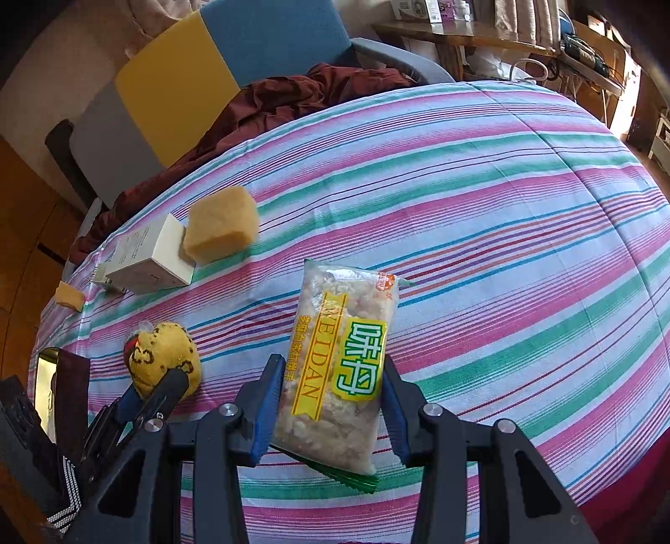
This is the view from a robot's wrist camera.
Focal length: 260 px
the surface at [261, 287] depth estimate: 18.8 centimeters
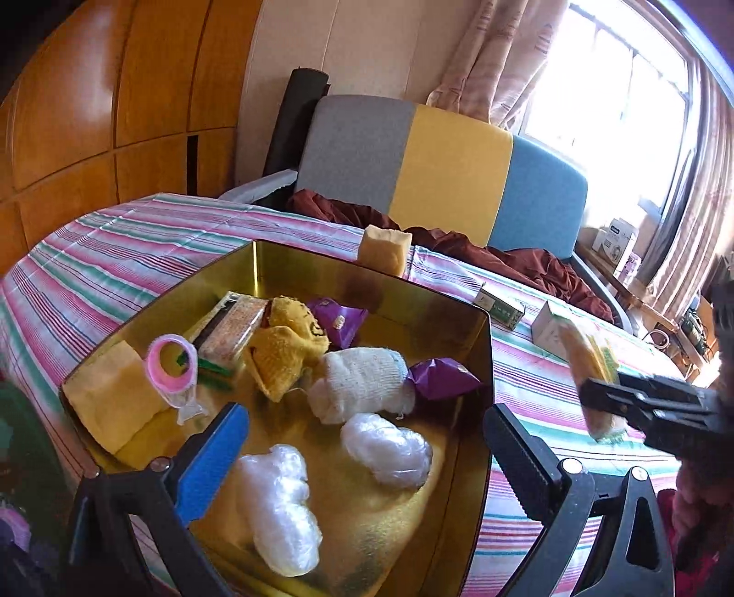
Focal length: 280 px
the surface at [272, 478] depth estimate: 12.1 centimeters
